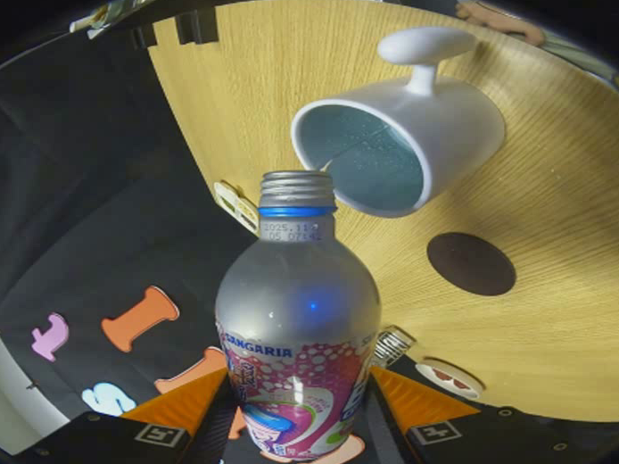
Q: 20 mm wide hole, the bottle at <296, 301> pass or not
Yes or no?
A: No.
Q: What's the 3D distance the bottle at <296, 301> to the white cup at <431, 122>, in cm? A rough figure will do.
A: About 8 cm.
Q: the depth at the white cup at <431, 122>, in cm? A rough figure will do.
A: About 8 cm.
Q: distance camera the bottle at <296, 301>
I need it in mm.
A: About 90 mm.
